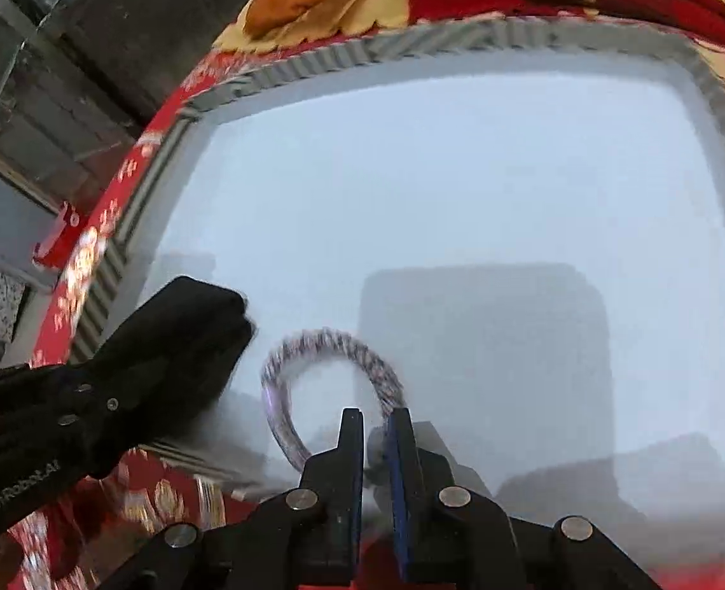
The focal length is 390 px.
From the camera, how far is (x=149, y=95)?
870mm

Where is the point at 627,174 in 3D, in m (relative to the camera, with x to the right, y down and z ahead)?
(0.116, -0.055, 0.138)

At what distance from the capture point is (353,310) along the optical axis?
0.16 meters

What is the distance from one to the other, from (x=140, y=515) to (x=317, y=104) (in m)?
0.26

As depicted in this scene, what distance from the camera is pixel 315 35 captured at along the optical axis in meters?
0.29

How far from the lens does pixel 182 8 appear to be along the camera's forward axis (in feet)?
1.89

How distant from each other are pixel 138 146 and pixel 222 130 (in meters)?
0.13

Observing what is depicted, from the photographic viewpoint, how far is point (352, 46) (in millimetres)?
196

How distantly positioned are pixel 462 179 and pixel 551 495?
0.13 metres

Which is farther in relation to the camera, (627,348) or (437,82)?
(437,82)

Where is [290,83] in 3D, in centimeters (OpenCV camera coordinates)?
(-4.7, -13.7, 22.5)

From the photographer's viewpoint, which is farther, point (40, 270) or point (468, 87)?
point (40, 270)

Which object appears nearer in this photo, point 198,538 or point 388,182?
point 198,538

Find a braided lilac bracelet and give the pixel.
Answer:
[328, 354]

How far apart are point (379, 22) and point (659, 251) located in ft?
0.86

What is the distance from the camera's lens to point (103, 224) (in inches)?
11.38

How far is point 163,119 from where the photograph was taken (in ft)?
1.09

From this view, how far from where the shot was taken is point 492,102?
17.9 centimetres
